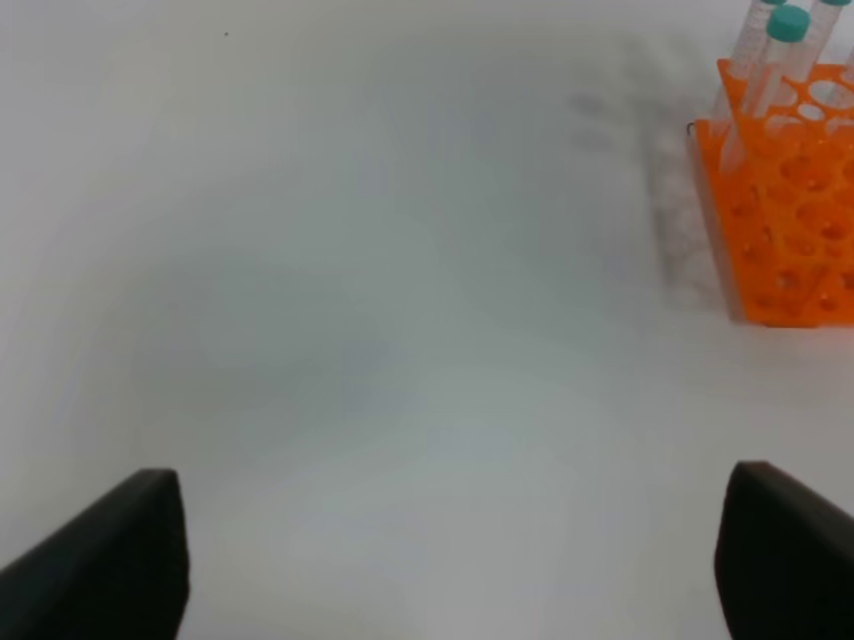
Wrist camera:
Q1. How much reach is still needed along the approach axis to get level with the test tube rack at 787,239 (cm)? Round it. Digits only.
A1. 34

